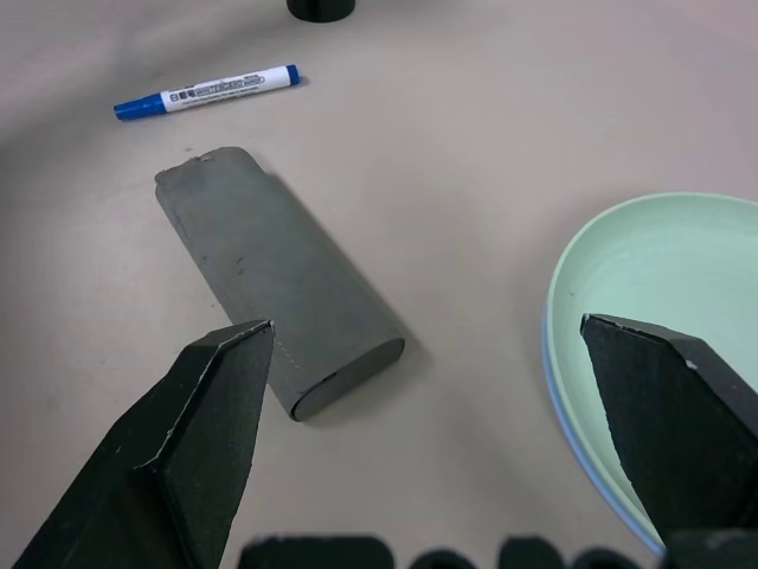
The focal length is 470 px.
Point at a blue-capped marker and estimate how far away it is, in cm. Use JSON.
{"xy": [167, 101], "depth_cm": 32.0}
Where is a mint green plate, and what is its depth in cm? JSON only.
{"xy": [667, 260], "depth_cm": 24.9}
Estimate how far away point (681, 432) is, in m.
0.071
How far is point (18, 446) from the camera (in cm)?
19.8
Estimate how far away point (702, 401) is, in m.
0.067
